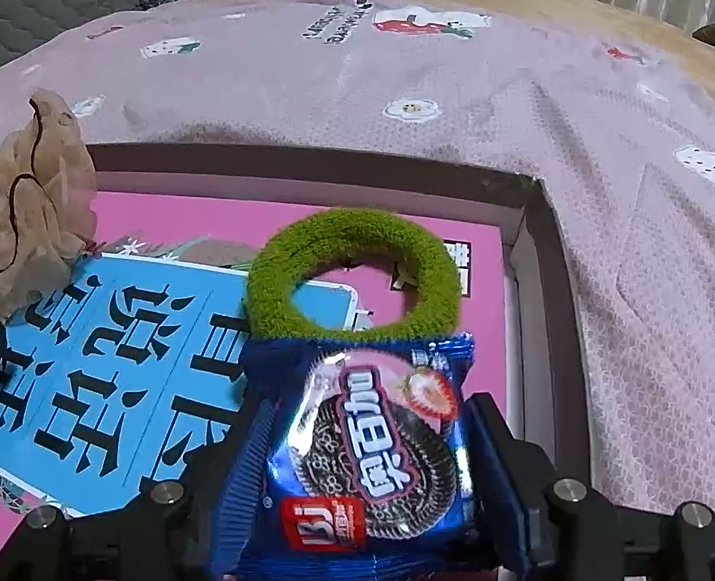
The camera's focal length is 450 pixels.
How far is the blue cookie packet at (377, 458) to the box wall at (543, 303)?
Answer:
9.1cm
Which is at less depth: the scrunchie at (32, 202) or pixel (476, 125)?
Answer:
the scrunchie at (32, 202)
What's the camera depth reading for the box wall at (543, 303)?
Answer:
15.5cm
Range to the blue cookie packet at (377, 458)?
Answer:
10.0cm
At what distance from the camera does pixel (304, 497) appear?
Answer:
9.4cm
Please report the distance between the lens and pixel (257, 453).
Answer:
9.5cm
